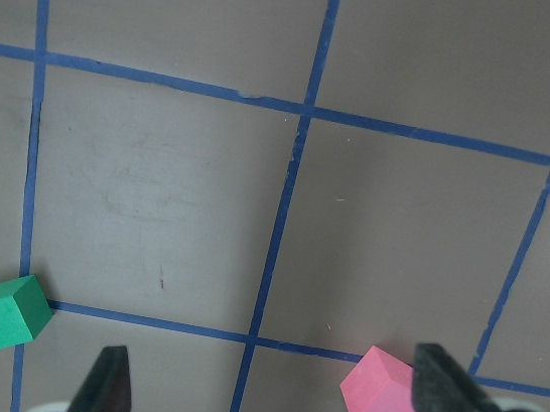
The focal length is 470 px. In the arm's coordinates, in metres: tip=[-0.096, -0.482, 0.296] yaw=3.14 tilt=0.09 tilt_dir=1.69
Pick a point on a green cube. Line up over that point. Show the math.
Green cube: at (11, 312)
Spot straight below the gripper: (251, 190)
Offset right in the picture ≈ -0.224 m
Offset up in the picture ≈ -0.100 m
Picture right, in the arm's axes = (cos(yaw), sin(yaw)) = (cos(3.14), sin(3.14)) = (-1.000, 0.002)
Picture up, in the arm's axes = (-sin(yaw), cos(yaw)) = (-0.002, -1.000)
Move = offset right × picture right + offset up × picture up = -0.224 × (-1.000, 0.002) + (-0.100) × (-0.002, -1.000) = (0.224, 0.100) m
New position = tip + move = (-0.096, -0.482) + (0.224, 0.100) = (0.128, -0.382) m
Length of the move = √(0.224² + 0.100²) = 0.245 m
Lined up before the move (within 0.02 m)? 0.245 ≥ 0.02, so no
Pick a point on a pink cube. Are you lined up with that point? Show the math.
Pink cube: at (376, 390)
Spot straight below the gripper: (251, 190)
Offset right in the picture ≈ 0.115 m
Offset up in the picture ≈ -0.186 m
Picture right, in the arm's axes = (cos(yaw), sin(yaw)) = (cos(3.14), sin(3.14)) = (-1.000, 0.002)
Picture up, in the arm's axes = (-sin(yaw), cos(yaw)) = (-0.002, -1.000)
Move = offset right × picture right + offset up × picture up = 0.115 × (-1.000, 0.002) + (-0.186) × (-0.002, -1.000) = (-0.115, 0.186) m
New position = tip + move = (-0.096, -0.482) + (-0.115, 0.186) = (-0.211, -0.296) m
Length of the move = √((-0.115)² + 0.186²) = 0.219 m
Lined up (within 0.02 m)? 0.219 ≥ 0.02, so no
